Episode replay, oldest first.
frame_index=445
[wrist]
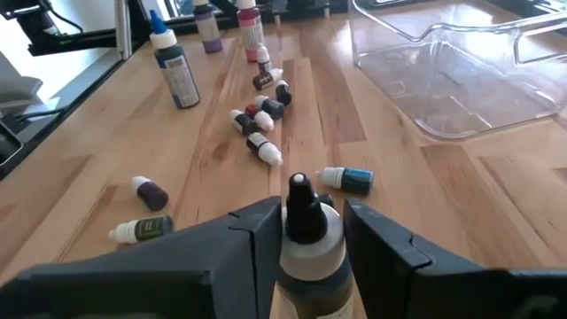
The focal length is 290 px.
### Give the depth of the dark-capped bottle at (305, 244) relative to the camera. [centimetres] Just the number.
9.7

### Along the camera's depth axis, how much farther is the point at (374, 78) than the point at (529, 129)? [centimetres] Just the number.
11.1

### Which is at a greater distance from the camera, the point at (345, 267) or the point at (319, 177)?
point at (319, 177)

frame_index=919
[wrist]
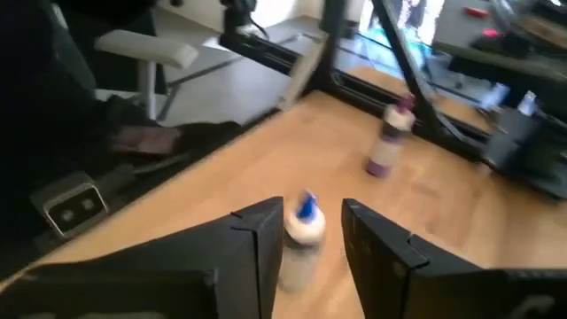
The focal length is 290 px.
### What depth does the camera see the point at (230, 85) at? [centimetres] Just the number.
216.1

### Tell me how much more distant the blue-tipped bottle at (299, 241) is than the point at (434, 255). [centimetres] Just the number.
15.3

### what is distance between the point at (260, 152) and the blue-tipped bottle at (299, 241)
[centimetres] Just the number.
20.7

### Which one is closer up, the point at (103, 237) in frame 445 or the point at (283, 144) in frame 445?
point at (103, 237) in frame 445

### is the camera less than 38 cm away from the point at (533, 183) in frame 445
yes

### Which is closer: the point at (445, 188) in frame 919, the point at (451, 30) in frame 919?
point at (445, 188) in frame 919

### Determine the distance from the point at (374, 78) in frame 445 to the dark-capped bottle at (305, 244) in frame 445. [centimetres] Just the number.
33.3

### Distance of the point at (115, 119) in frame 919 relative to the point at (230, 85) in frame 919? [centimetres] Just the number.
157.6

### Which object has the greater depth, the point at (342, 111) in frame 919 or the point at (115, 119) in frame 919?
point at (115, 119) in frame 919

